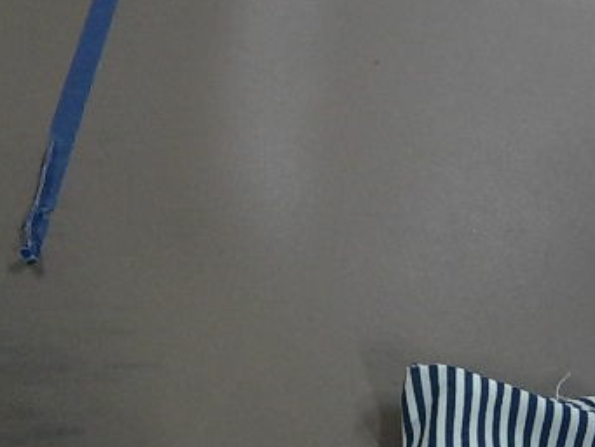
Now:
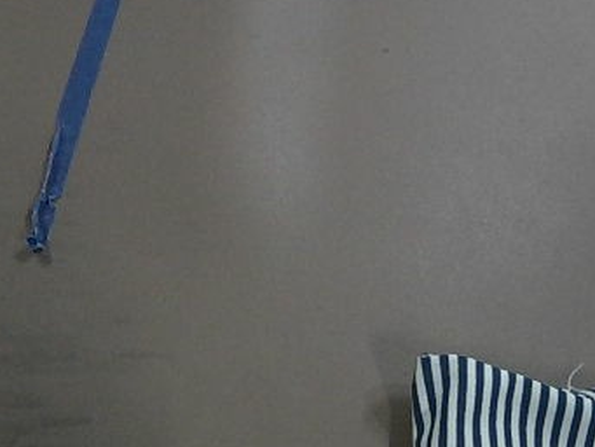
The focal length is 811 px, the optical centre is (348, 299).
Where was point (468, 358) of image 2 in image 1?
[457, 368]
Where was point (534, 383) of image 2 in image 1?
[522, 392]
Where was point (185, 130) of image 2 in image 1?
[178, 142]
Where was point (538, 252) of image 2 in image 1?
[527, 262]
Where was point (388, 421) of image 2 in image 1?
[378, 431]
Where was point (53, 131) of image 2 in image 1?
[46, 144]
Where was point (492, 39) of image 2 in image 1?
[482, 51]
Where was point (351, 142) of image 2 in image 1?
[342, 153]
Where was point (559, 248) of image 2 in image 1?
[547, 258]
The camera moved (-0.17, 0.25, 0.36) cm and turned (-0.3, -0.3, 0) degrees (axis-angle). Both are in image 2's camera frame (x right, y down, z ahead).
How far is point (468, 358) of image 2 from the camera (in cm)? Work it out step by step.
Match in image 1: (457, 368)
Lens distortion: small
With the camera's turn undone = (457, 368) rotated by (0.3, 0.3, 0) degrees = (461, 364)
Parallax in x = 461 - 468 = -7 px, too small to triangulate
Depth by eye ≈ 30.7 cm
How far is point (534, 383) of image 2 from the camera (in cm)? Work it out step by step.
Match in image 1: (522, 392)
Lens distortion: small
With the camera's turn undone = (522, 392) rotated by (0.3, 0.3, 0) degrees = (526, 388)
Parallax in x = 526 - 534 = -8 px, too small to triangulate
Depth by eye ≈ 31.2 cm
